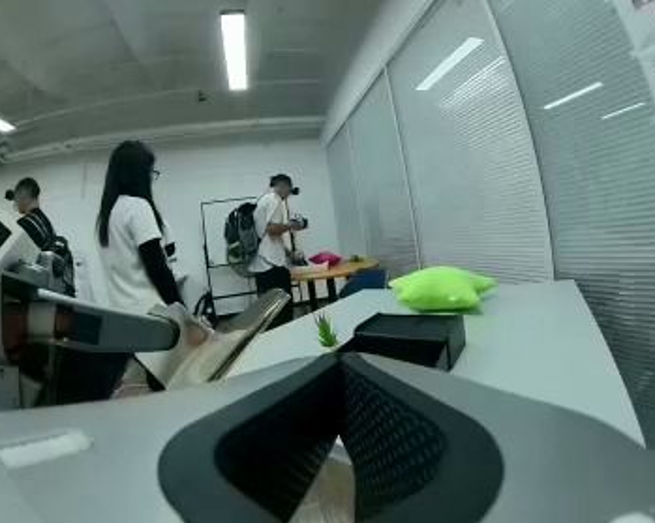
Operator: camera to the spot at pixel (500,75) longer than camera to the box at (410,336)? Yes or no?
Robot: yes
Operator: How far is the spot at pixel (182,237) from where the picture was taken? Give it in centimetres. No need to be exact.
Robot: 357 centimetres
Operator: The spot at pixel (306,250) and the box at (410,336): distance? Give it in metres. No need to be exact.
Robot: 3.30 metres
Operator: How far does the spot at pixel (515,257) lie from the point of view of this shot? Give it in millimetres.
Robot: 1159 millimetres
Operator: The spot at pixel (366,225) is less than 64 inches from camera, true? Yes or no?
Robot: no
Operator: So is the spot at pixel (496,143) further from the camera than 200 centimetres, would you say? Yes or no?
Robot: no
